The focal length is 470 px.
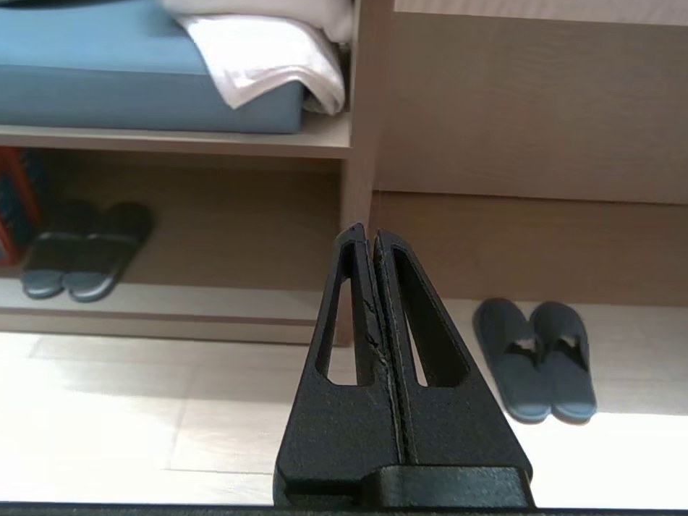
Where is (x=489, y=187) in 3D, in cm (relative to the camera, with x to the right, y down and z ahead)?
(39.3, -19.3, 127.0)

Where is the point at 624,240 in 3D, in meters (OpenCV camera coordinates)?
(0.698, -0.043, 1.168)

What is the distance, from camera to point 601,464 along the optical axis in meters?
0.757

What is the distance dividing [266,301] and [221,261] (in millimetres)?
146

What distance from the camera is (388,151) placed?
119.6 cm

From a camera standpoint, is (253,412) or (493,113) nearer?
(253,412)

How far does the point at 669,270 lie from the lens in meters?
1.101

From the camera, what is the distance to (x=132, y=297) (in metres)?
0.872

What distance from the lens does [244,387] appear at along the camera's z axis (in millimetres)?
827

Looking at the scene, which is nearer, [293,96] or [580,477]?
[293,96]

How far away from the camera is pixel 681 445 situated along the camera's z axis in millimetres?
789

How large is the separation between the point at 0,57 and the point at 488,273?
0.955 meters

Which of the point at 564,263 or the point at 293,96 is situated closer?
the point at 293,96

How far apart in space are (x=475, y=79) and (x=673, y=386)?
2.468 ft

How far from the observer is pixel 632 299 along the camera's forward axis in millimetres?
1028

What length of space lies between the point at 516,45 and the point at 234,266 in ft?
2.561

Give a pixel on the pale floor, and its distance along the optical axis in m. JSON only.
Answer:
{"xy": [87, 402], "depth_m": 0.788}

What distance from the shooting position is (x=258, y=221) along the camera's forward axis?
1.042m
